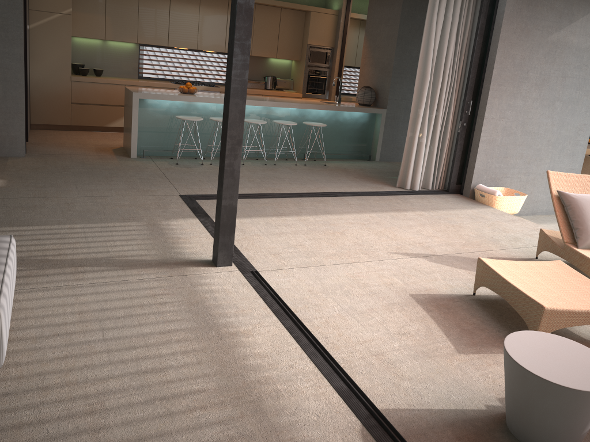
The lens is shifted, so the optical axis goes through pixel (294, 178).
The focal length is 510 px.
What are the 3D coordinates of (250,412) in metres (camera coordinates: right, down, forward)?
(-0.20, 1.05, 2.28)

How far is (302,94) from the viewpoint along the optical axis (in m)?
10.1

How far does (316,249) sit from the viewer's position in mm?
4410

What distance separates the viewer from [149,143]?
7.21 meters

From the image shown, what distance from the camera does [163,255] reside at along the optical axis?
3.88m

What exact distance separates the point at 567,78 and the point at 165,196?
570 cm

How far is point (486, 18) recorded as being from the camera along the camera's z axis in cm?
652

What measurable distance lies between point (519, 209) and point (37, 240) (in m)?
5.76

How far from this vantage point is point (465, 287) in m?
3.96

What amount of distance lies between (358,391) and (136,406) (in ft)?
3.46

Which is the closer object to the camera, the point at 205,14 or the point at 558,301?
the point at 558,301

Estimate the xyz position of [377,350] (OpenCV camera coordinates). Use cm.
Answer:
(48, 99, 294)

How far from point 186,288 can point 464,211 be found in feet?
13.0

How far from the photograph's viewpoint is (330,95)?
1029 cm

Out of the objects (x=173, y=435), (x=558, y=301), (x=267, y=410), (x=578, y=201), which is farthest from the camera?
(x=578, y=201)

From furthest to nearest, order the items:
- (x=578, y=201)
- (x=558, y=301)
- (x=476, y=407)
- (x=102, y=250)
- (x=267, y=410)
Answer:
(x=578, y=201) > (x=102, y=250) > (x=558, y=301) > (x=476, y=407) > (x=267, y=410)

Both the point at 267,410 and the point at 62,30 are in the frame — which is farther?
the point at 62,30

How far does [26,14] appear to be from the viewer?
690cm

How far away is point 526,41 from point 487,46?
514 millimetres

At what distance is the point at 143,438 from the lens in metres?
2.07

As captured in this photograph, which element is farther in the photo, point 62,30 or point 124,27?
point 124,27

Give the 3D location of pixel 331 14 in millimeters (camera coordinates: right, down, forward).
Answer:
(714, -3209, 9939)

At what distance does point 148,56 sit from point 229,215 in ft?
21.8
